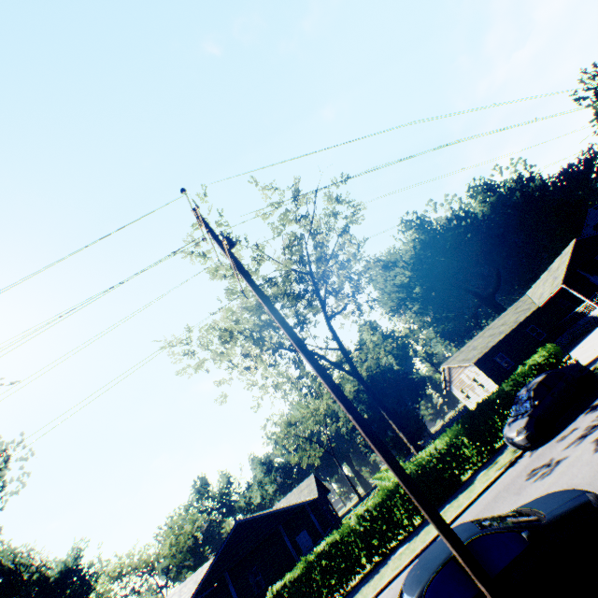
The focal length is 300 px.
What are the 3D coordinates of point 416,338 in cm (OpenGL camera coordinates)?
(2566, -869, -6544)

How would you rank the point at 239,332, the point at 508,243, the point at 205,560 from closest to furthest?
1. the point at 239,332
2. the point at 508,243
3. the point at 205,560

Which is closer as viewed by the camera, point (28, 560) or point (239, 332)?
point (239, 332)

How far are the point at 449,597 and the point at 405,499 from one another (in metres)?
13.1

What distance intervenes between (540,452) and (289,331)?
1182cm

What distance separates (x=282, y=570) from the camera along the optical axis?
2575 cm

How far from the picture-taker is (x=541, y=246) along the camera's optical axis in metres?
59.5

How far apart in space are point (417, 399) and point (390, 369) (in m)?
8.84

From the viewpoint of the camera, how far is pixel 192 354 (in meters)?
22.5

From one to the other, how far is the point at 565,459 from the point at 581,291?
1322 inches

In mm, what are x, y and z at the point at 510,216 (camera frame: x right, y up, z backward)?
(41761, 16317, -59000)

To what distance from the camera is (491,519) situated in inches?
216

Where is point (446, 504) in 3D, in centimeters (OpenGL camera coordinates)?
(722, -1006, -1466)

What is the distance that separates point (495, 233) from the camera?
186 feet

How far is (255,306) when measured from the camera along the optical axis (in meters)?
22.5

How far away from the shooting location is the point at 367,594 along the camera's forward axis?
39.4ft

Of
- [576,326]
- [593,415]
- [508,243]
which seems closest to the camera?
[593,415]

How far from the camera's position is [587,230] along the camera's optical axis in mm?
53031

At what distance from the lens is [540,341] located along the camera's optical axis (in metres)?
31.3

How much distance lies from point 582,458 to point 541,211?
62308 millimetres

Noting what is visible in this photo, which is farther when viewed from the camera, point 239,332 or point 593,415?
point 239,332

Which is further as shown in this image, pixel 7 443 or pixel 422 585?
pixel 7 443

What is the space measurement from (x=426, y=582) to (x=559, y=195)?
8826 centimetres
